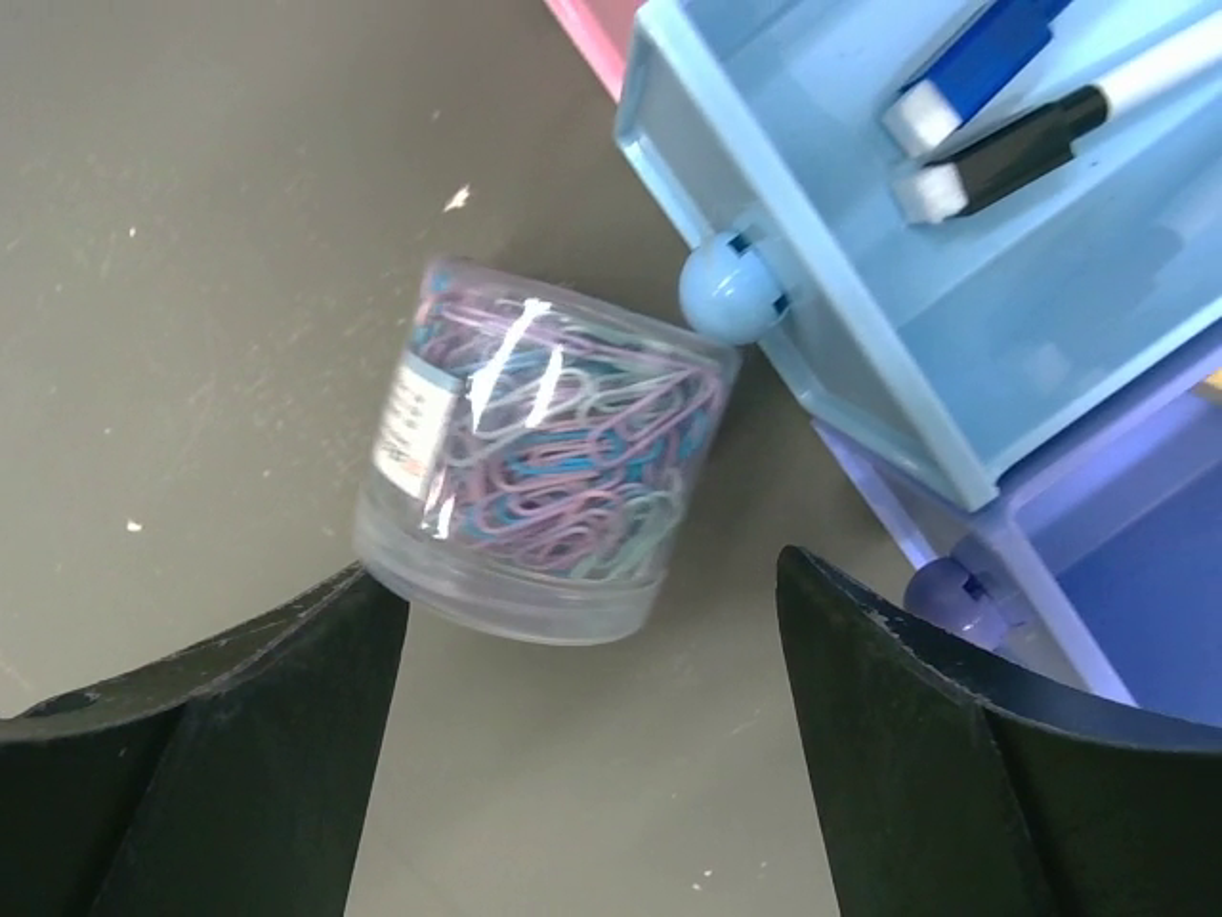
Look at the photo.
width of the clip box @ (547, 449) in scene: 5.3 cm.
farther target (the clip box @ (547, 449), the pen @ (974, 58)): The pen.
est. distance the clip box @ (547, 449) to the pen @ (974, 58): 11.2 cm.
